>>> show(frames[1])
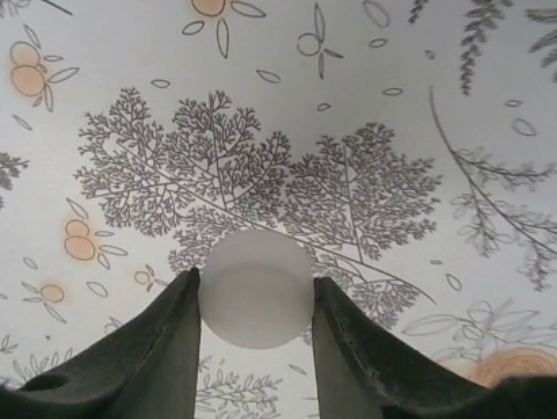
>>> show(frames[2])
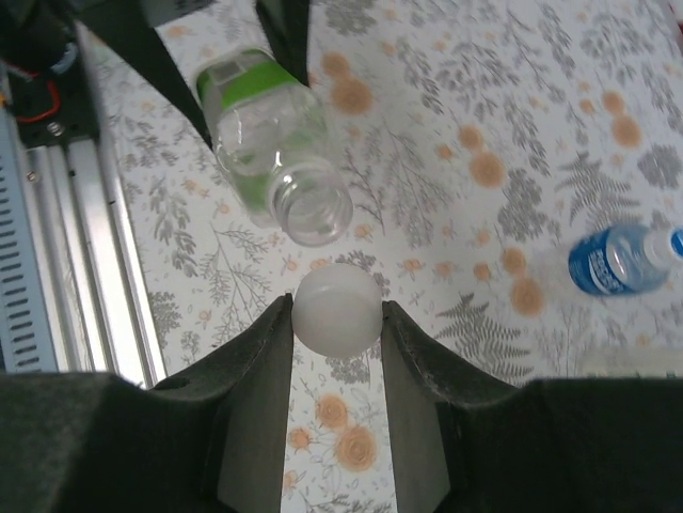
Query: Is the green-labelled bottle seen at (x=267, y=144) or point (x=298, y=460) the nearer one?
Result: the green-labelled bottle seen at (x=267, y=144)
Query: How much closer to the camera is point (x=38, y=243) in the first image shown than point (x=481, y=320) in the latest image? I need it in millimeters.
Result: 251 mm
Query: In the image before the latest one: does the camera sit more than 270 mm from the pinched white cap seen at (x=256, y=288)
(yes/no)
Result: no
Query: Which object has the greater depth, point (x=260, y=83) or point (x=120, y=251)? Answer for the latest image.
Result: point (x=120, y=251)
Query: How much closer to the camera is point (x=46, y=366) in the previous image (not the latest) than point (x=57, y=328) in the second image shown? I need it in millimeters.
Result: 169 mm
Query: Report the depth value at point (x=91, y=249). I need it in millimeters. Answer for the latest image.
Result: approx. 400 mm
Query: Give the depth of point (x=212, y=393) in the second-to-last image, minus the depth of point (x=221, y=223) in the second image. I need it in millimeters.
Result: -202 mm
